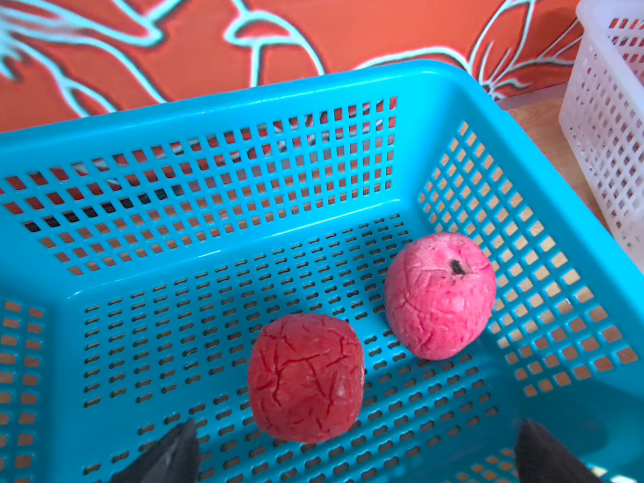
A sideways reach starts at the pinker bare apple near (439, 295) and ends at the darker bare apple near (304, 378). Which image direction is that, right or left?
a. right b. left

b.

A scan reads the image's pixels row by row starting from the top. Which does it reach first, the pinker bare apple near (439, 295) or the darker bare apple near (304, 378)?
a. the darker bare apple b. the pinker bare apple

b.

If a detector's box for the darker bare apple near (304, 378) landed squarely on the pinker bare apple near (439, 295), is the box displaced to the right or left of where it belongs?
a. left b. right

b.

